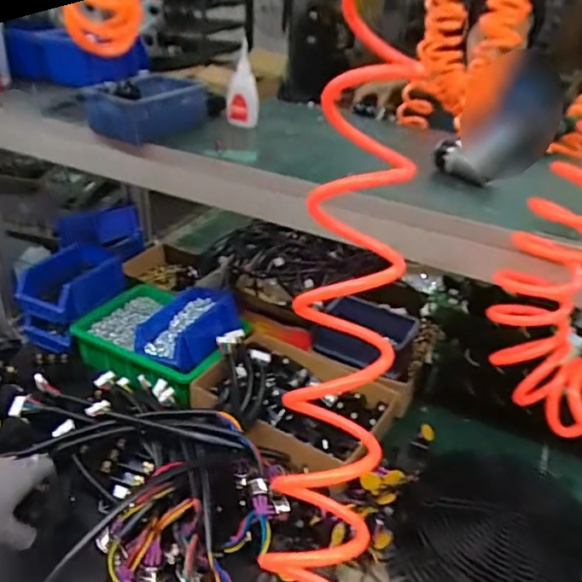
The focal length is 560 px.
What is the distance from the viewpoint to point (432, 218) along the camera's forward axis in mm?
555

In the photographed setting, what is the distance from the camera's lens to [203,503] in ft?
1.995

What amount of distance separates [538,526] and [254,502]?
13.00 inches

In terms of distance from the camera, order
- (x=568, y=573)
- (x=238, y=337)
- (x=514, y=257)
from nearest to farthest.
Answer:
(x=514, y=257)
(x=568, y=573)
(x=238, y=337)

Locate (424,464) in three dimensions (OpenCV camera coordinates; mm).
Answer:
(181, 235, 752)

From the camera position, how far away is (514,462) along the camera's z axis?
2.332 ft

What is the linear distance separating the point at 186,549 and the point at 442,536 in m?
0.296

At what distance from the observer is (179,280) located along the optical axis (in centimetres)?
111.8

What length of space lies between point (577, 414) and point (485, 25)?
1.779ft

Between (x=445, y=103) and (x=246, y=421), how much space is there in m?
0.604

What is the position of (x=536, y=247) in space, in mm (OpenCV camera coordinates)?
(206, -37, 468)

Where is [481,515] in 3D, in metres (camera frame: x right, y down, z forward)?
(0.227, 0.267, 0.662)

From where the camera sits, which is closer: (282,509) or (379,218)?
(379,218)

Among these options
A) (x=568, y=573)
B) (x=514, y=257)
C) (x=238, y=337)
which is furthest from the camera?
(x=238, y=337)

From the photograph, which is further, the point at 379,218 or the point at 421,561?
the point at 421,561

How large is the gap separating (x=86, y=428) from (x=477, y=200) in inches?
21.80

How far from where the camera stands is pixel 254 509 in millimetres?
660

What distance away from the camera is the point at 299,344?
91.0 cm

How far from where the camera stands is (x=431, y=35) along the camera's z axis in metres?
0.920

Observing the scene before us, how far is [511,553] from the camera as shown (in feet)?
2.074

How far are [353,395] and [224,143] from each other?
1.363 ft

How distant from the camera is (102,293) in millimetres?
986
